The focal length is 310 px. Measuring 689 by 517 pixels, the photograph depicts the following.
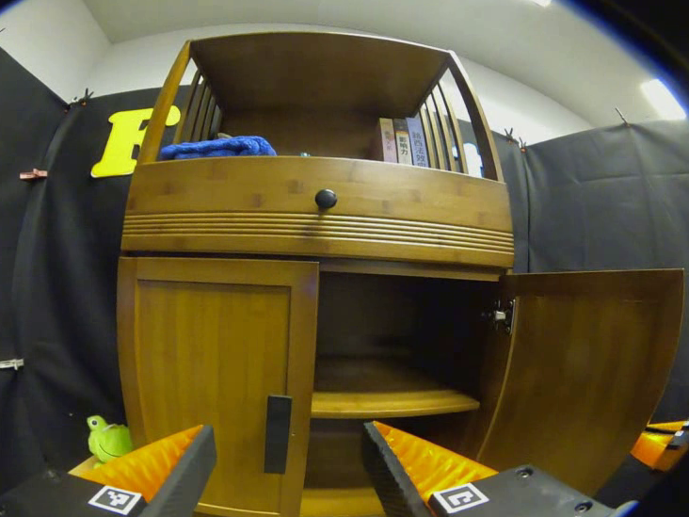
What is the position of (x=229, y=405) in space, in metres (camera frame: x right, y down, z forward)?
(-0.149, 0.225, 0.338)

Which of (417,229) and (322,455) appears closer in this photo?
(417,229)

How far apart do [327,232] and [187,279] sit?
192 millimetres

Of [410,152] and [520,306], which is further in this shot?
[410,152]

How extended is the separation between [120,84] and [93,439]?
1.45 m

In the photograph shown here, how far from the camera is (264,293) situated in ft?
1.19

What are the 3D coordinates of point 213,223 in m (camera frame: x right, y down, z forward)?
(-0.167, -0.055, 0.361)

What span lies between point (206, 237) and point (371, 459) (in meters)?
0.34

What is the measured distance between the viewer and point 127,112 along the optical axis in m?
0.76

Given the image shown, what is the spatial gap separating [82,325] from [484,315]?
3.439ft

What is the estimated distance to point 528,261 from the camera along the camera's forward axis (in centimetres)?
106.8

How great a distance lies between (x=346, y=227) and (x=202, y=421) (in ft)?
1.20

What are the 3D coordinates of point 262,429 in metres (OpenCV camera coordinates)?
(-0.104, 0.267, 0.340)

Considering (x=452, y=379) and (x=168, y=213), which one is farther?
(x=452, y=379)

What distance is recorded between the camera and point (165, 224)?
351 millimetres

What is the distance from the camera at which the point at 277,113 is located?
0.82 m

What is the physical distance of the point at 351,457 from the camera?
0.58m

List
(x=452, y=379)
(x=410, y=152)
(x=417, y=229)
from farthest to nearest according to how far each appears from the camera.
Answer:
(x=410, y=152)
(x=452, y=379)
(x=417, y=229)

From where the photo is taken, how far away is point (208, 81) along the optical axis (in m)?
0.61

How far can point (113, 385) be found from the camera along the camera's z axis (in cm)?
65.9

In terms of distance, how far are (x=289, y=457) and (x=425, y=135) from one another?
2.597 ft

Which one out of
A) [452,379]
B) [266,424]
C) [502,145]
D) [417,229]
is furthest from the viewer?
[502,145]

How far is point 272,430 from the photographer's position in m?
0.31
